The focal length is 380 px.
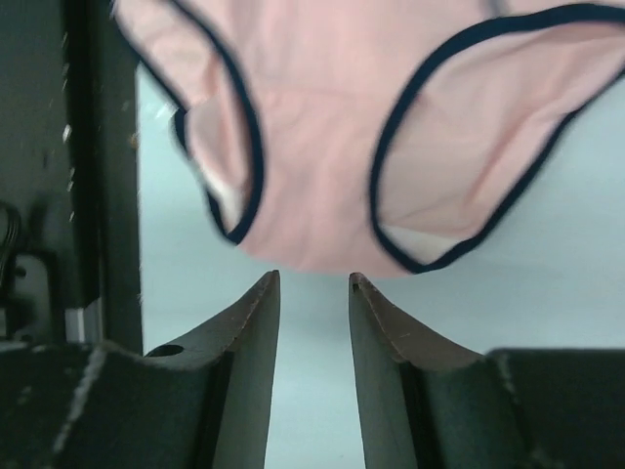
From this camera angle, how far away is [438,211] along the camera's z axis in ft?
0.673

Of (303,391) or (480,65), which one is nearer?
(480,65)

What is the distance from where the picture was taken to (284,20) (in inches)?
7.33

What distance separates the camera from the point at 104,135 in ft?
0.672

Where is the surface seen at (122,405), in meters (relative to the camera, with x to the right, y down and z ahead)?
(-0.018, 0.017, 0.037)

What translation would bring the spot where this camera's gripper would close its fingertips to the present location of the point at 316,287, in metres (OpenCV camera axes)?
(0.003, 0.014, 0.066)

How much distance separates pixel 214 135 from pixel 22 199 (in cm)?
11.2

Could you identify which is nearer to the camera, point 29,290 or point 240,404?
point 240,404

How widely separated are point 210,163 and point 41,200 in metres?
0.100

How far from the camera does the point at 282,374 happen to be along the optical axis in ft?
0.744

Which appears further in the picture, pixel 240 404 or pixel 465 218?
pixel 465 218

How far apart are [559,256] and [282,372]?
17.0cm

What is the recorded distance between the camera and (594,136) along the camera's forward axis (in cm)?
19.6

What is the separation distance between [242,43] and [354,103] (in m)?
0.062

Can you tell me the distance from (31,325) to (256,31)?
20.5cm

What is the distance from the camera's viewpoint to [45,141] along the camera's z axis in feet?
0.646

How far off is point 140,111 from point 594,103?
23.1cm

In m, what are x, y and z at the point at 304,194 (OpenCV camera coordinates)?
(-0.005, -0.020, 0.204)

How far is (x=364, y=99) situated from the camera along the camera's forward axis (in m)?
0.193

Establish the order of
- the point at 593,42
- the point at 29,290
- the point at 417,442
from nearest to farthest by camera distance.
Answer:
the point at 417,442
the point at 593,42
the point at 29,290

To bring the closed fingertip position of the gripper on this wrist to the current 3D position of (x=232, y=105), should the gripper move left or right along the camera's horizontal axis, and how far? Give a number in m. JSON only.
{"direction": "left", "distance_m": 0.039}

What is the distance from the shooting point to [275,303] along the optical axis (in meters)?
0.128

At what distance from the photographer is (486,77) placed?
0.624ft

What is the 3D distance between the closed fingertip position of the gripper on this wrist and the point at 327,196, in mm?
66

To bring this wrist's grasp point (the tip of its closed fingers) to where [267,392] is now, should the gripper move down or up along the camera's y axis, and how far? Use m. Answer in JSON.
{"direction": "down", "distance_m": 0.030}

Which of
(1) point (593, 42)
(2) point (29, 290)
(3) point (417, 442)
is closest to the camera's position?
(3) point (417, 442)

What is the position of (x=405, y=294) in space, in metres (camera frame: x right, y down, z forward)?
(0.052, 0.035, 0.215)
